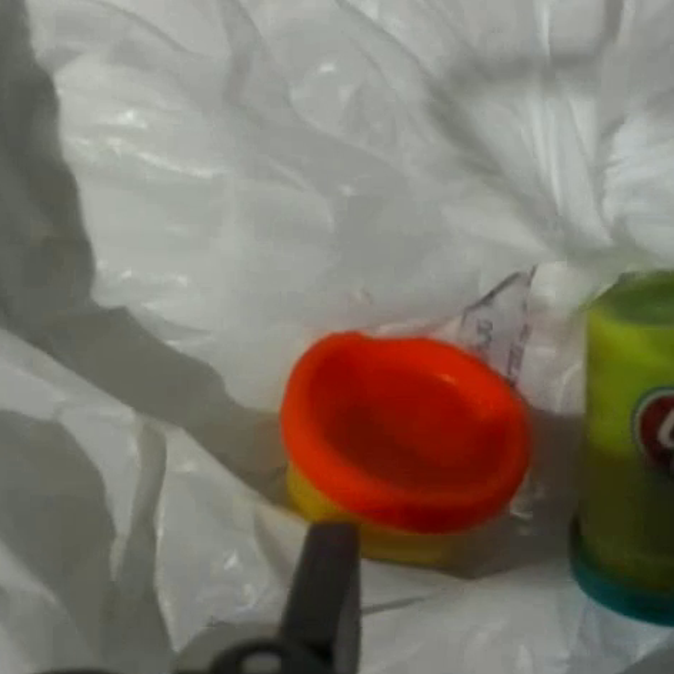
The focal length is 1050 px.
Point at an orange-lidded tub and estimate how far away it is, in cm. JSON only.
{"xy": [406, 429], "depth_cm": 21.8}
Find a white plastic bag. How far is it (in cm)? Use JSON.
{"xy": [82, 143], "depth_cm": 22.0}
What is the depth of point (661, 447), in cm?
19.1
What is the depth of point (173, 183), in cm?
22.1
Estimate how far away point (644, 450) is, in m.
0.192
